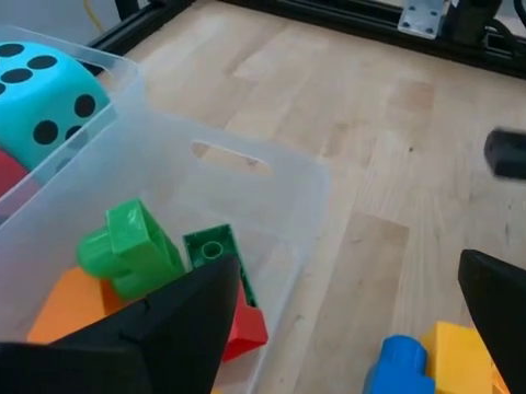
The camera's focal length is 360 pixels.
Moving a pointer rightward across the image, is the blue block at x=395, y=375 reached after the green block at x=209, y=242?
Yes

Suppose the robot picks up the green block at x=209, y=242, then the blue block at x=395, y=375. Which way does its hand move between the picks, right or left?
Right

